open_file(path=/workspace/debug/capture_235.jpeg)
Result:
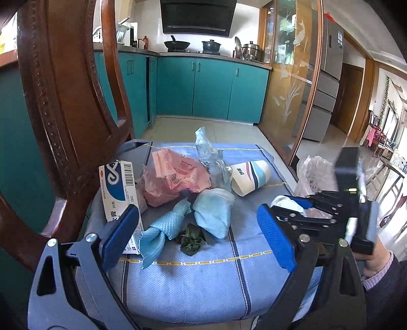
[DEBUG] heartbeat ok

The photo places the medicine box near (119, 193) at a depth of 0.191m.
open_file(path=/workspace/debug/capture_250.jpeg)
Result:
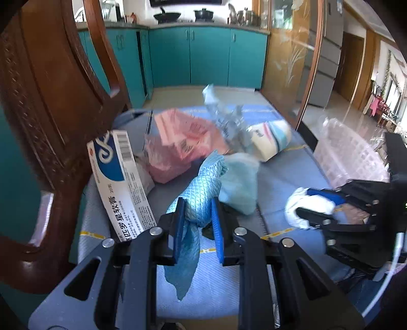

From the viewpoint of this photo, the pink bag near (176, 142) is 0.181m away.
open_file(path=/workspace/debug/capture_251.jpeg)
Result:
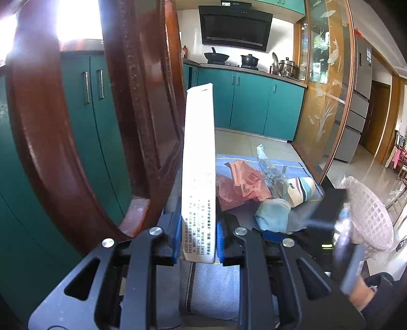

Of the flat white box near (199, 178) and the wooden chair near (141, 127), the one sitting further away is the wooden chair.
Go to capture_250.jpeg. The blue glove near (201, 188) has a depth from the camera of 0.126m.
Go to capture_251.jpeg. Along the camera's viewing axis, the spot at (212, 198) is 0.099m out.
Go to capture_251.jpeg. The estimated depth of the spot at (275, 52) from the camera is 1.577m.
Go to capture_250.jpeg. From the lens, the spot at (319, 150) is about 0.242m away.
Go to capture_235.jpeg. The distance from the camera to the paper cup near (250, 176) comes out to 0.299m.
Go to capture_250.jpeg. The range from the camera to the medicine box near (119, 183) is 0.147m.
